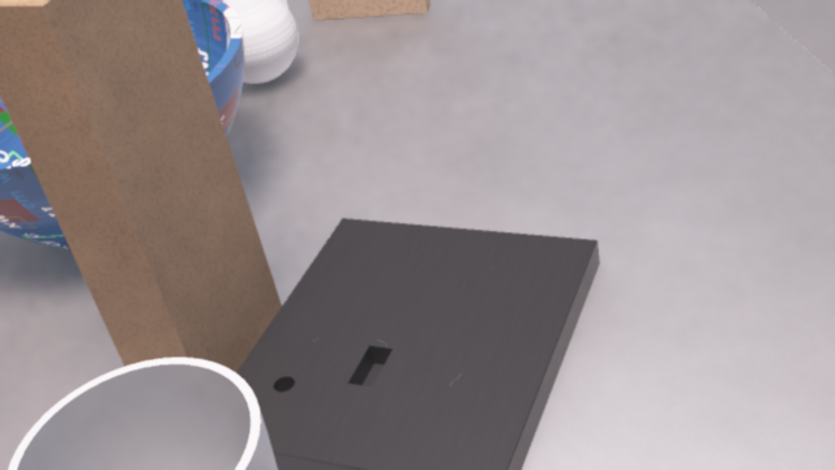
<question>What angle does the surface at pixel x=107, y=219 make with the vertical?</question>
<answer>Approximately 0°</answer>
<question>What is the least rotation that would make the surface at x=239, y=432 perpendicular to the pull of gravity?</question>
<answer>Approximately 86°</answer>
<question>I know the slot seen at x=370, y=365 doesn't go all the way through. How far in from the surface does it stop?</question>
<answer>Approximately 1 centimetre</answer>
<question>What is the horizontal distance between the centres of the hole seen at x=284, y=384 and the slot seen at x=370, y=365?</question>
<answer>Approximately 3 centimetres</answer>
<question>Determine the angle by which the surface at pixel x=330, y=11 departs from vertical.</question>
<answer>Approximately 1°</answer>
